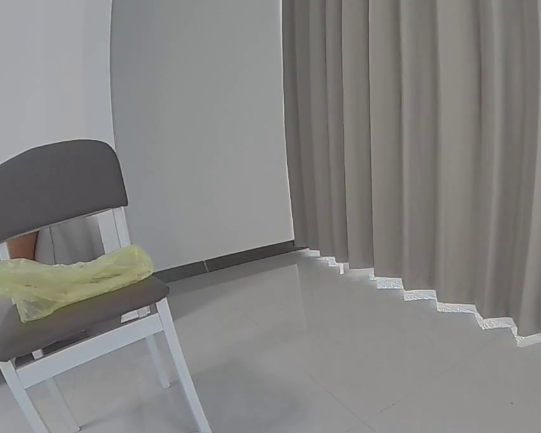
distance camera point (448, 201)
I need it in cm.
about 119.2 cm
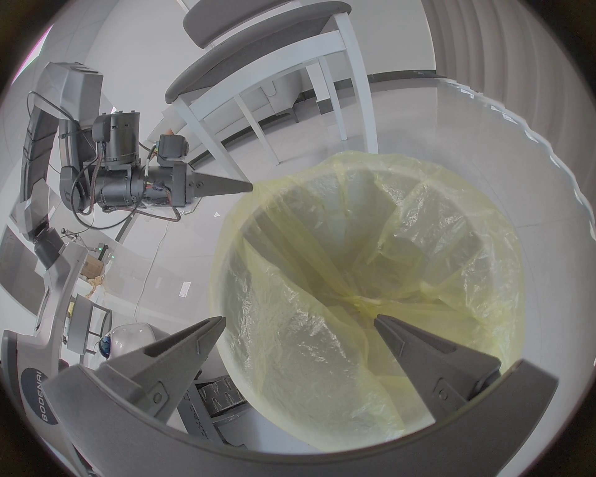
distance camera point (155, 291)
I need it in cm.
about 62.1 cm
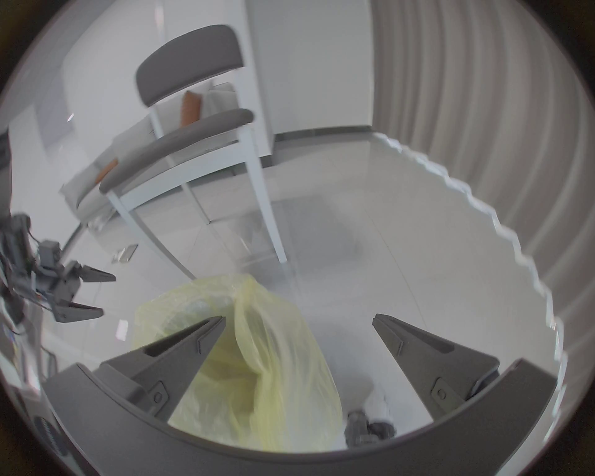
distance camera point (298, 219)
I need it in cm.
about 68.5 cm
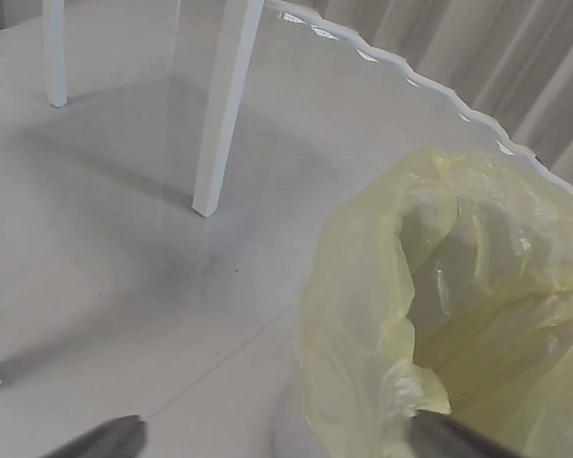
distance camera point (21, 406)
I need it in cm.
about 25.1 cm
